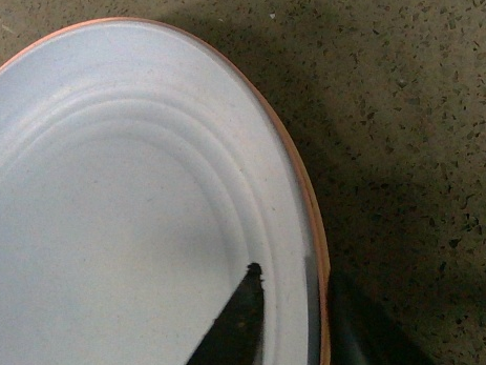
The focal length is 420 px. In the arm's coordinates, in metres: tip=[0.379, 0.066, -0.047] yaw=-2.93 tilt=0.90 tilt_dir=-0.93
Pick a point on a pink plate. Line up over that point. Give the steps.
Pink plate: pixel (307, 194)
Spot straight below the gripper: (291, 282)
Gap right in the image ≈ 0.003 m
Gap up in the image ≈ 0.023 m
Image right, in the arm's axes = (cos(yaw), sin(yaw)) = (cos(-2.93), sin(-2.93)) = (-0.978, -0.210)
Image up, in the arm's axes = (-sin(yaw), cos(yaw)) = (0.210, -0.978)
Move = gap right · image right + gap up · image up = 0.003 · (-0.978, -0.210) + 0.023 · (0.210, -0.978) = (0.002, -0.023) m
Target = tip + move = (0.379, 0.066) + (0.002, -0.023) = (0.381, 0.043) m
Length of the move = √(0.002² + (-0.023)²) = 0.023 m
Lined up to begin with (within 0.02 m)? 0.023 ≥ 0.02, so no
